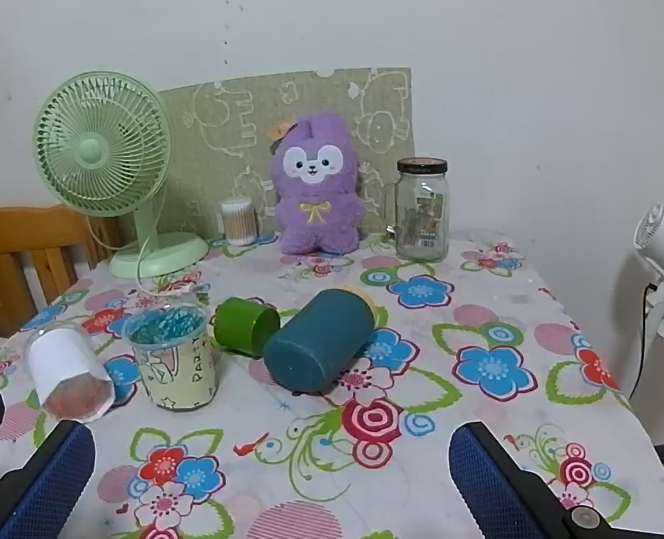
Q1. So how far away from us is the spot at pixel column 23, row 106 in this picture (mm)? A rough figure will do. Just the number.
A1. 675

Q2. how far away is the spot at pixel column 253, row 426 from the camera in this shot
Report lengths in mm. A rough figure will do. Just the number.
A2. 316

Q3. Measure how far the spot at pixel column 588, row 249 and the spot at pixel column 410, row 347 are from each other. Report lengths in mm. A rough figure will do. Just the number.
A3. 554

